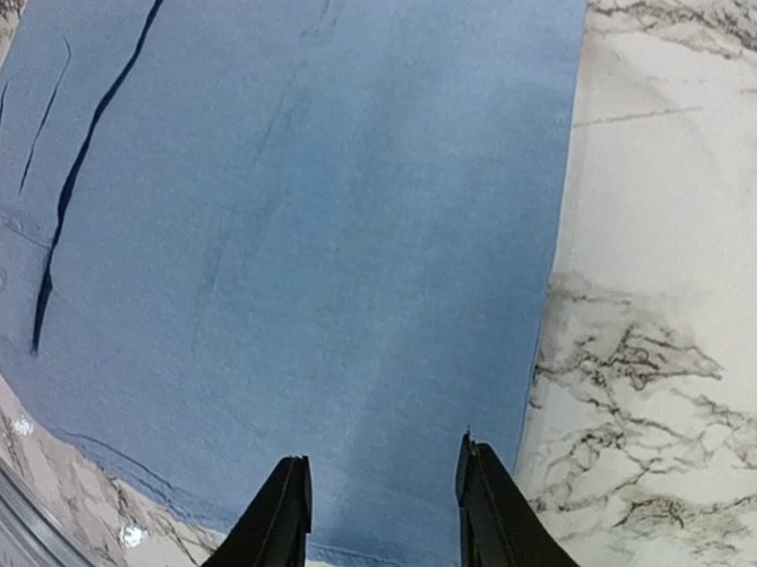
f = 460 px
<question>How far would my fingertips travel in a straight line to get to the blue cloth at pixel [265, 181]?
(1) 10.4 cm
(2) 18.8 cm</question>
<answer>1</answer>
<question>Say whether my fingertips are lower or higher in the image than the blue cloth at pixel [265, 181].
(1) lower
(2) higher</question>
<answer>1</answer>
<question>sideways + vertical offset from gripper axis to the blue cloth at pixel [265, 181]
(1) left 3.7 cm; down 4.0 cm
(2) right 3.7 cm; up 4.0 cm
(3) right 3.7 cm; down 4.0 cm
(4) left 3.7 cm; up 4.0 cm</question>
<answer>4</answer>
